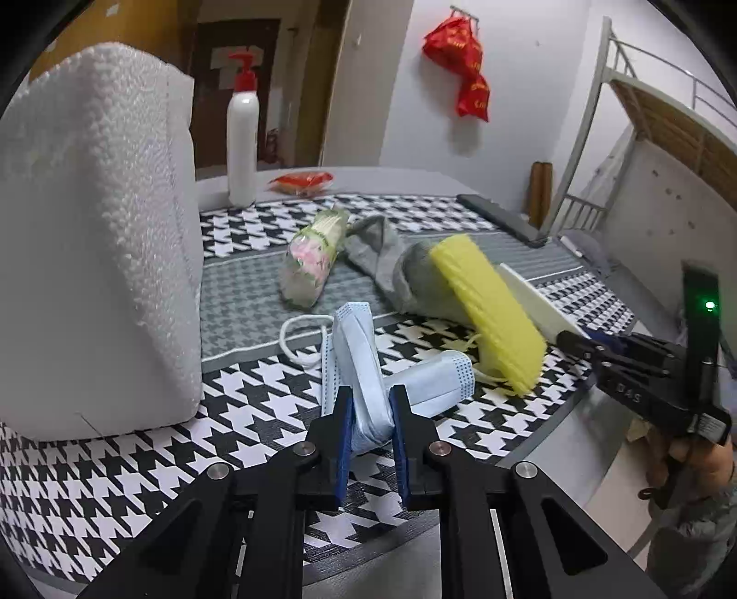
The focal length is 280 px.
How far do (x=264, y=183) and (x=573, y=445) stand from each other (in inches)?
19.16

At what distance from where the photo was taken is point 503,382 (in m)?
0.18

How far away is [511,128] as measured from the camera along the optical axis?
4.563 ft

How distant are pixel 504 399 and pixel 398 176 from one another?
0.48m

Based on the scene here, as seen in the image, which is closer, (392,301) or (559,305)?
(392,301)

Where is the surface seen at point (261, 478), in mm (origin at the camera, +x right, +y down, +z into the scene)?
(-30, 43, 64)

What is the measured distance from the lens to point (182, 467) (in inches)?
4.09

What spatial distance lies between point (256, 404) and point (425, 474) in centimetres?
10.4

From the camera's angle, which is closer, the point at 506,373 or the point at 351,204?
the point at 506,373

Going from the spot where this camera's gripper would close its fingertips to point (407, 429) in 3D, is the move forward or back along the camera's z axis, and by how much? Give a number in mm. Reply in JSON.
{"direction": "back", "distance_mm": 42}

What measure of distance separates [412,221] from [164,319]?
31.5cm

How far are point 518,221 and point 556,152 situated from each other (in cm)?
220.5

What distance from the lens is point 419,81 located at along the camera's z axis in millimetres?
995

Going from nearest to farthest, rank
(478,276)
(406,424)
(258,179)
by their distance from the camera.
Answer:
(406,424) → (478,276) → (258,179)

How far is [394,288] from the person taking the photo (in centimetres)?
20.7

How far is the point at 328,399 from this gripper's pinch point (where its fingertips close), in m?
0.02

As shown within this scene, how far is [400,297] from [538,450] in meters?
0.14

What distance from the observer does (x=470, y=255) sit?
0.578 ft

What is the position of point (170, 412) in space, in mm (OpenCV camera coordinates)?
(-97, 44, 107)

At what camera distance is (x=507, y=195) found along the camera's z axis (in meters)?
1.83

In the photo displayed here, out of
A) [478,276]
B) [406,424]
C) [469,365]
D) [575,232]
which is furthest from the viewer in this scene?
[575,232]

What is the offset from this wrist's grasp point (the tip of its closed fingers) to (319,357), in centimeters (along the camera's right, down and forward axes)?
(-3.1, -1.2, 4.1)

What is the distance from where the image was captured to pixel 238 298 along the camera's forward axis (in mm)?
196

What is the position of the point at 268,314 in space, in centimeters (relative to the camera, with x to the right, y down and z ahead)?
(-7.1, -0.4, 18.9)

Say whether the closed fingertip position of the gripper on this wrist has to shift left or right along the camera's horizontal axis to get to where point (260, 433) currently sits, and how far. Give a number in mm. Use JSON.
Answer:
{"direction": "left", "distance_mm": 56}

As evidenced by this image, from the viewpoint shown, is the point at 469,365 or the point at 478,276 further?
the point at 478,276

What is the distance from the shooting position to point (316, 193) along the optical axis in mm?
363
